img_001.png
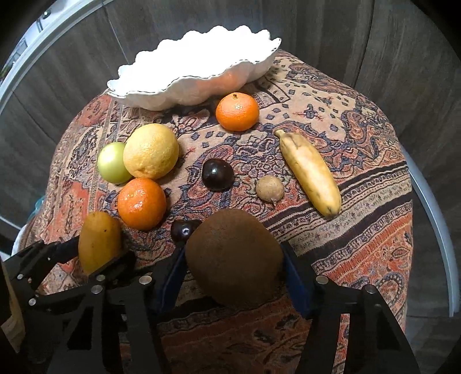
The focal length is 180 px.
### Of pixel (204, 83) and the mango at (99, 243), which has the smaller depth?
the mango at (99, 243)

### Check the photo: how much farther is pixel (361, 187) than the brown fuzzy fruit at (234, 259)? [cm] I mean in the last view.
roughly 5.7cm

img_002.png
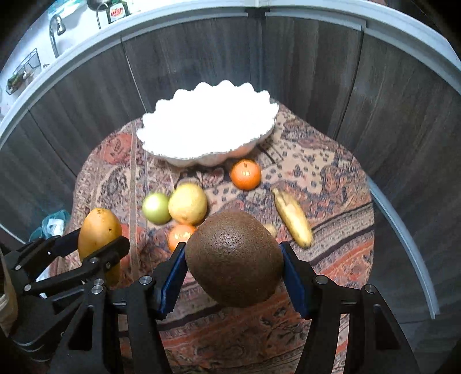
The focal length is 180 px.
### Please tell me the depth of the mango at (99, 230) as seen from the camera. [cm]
roughly 12.2cm

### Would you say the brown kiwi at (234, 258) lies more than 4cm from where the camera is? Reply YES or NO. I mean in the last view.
YES

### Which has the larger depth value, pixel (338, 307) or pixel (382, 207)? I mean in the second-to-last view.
pixel (382, 207)

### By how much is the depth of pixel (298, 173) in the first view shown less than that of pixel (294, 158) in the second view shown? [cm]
16.0cm

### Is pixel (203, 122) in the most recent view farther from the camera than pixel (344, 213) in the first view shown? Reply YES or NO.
YES

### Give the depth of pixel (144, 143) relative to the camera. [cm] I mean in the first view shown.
roughly 13.5cm

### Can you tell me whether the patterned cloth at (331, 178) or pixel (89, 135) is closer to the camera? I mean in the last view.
the patterned cloth at (331, 178)

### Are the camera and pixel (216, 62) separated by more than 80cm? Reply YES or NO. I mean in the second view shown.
NO

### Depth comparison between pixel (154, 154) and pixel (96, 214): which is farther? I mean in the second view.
pixel (154, 154)

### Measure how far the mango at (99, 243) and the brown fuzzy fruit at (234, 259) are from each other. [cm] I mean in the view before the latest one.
roughly 11.9cm

